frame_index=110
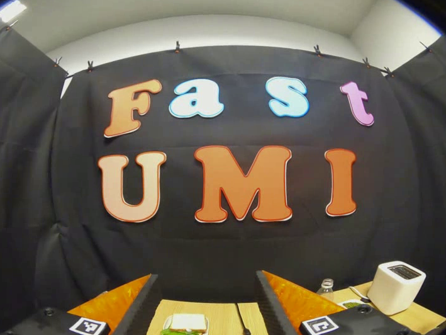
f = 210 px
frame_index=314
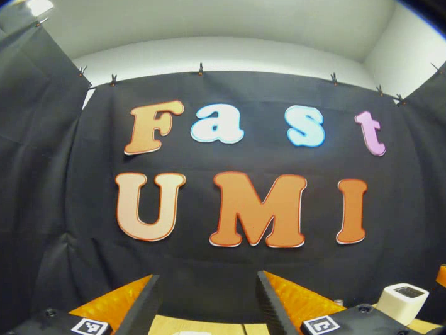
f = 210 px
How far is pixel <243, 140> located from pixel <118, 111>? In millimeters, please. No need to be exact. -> The straight-line distance between pixel <243, 140> and pixel <118, 111> is 656mm.
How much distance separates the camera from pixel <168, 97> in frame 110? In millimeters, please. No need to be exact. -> The z-distance from the camera to pixel <168, 97> in frame 110 is 775mm.
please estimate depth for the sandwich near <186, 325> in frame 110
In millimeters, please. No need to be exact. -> The sandwich near <186, 325> in frame 110 lies at roughly 402mm from the camera.
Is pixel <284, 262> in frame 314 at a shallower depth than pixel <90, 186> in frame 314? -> yes
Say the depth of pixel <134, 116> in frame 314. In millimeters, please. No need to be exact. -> Relative to the camera, pixel <134, 116> in frame 314 sits at a depth of 880mm.
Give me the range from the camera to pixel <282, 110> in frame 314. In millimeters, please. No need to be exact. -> Pixel <282, 110> in frame 314 lies at roughly 835mm from the camera.
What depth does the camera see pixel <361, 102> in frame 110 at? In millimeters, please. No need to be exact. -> From where the picture was taken, pixel <361, 102> in frame 110 is about 732mm away.
